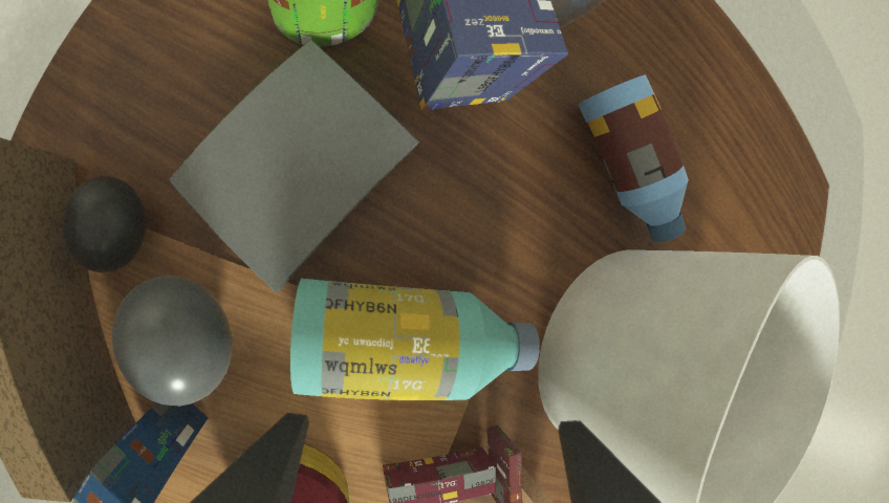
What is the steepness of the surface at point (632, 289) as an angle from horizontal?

approximately 89 deg

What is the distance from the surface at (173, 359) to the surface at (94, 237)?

approximately 8.1 cm

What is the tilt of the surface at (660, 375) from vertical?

approximately 1 deg

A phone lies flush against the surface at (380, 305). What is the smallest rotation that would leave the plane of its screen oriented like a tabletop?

approximately 51 deg

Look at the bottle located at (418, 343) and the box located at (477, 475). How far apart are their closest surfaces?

approximately 6.2 cm

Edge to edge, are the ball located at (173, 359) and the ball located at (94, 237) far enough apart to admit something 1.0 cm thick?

yes

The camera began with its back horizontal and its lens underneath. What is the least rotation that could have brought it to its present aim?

approximately 15 deg

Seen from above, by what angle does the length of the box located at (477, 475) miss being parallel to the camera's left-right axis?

approximately 4 deg

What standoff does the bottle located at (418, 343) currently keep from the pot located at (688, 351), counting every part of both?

approximately 2.9 cm

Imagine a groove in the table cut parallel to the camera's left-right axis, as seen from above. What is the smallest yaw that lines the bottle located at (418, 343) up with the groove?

approximately 6 deg

